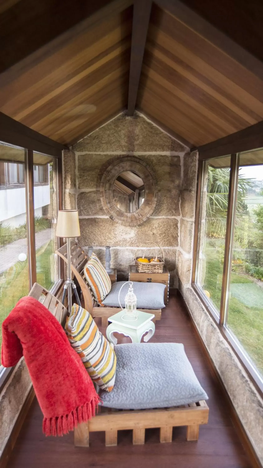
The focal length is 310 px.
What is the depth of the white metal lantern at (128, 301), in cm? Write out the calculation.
Edges: (124, 283), (131, 320)
Real size ≈ 36.6 cm
Size in pixels = √((131 - 124)² + (320 - 283)²) = 38 px
Depth = focal length × real size / size in pixels = 310 × 36.6 / 38 = 298.6 cm
